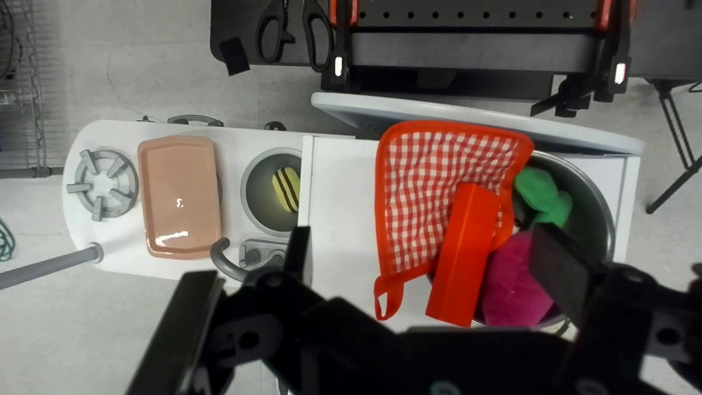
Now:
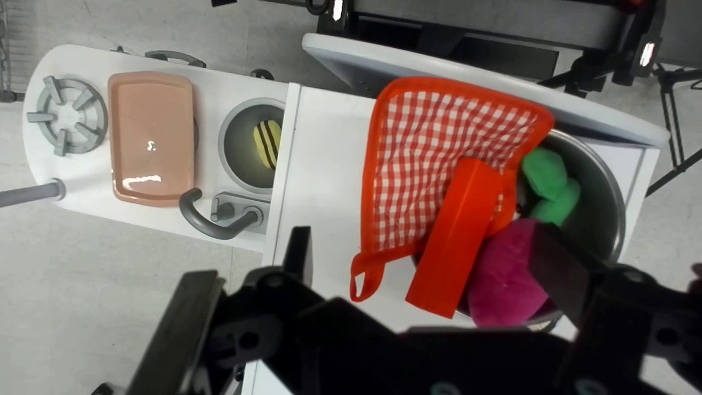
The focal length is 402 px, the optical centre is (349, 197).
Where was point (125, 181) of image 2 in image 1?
[158, 238]
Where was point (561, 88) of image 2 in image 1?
[552, 109]
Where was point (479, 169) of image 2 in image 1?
[476, 191]
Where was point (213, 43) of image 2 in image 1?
[227, 102]
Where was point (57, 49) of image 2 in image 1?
[91, 124]
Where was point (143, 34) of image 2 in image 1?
[163, 102]
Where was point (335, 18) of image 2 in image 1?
[337, 74]
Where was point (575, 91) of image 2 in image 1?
[564, 111]
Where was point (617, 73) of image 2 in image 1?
[597, 92]
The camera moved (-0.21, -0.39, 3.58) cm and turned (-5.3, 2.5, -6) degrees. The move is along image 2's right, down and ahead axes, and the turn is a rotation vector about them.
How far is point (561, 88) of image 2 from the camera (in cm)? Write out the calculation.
In image 1: (552, 109)
Lens distortion: small
With the camera's turn undone = (552, 109) rotated by (5.3, -2.5, 6) degrees = (545, 93)
Parallax in x = 545 - 561 = -16 px
Pixels from centre = 545 - 349 = 196 px
Depth = (focal length · move right - pixels from centre · move ahead) / parallax = (402 · (-0.21) - 196 · 3.58) / (-16) = (-84.42 - 701.68) / (-16) = -786.1 / (-16) = 49.1 cm
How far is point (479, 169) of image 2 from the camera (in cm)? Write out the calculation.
In image 1: (476, 191)
Lens distortion: small
With the camera's turn undone = (476, 191) rotated by (5.3, -2.5, 6) degrees = (459, 166)
Parallax in x = 459 - 479 = -20 px
Pixels from centre = 459 - 349 = 110 px
Depth = (focal length · move right - pixels from centre · move ahead) / parallax = (402 · (-0.21) - 110 · 3.58) / (-20) = (-84.42 - 393.8) / (-20) = -478.22 / (-20) = 23.9 cm
